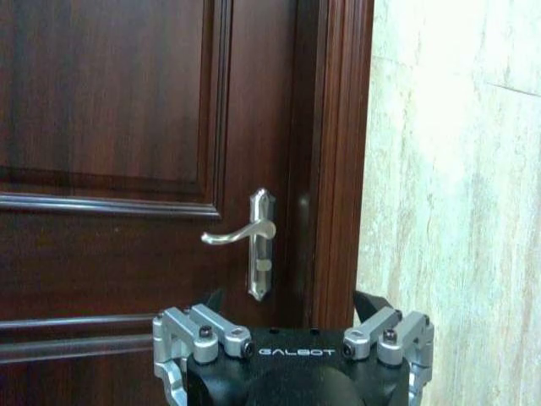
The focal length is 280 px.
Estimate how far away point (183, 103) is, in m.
0.456
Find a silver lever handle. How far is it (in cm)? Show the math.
Pixel: (262, 227)
Edges: (201, 236), (275, 228)
Size in the image = √((275 - 201)² + (236 - 228)²) = 74 px
Physical size ≈ 11.9 cm
Depth = focal length · physical size / size in the image = 280 · 11.9 / 74 = 45.0 cm
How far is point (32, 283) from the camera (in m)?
0.413
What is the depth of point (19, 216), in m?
0.403
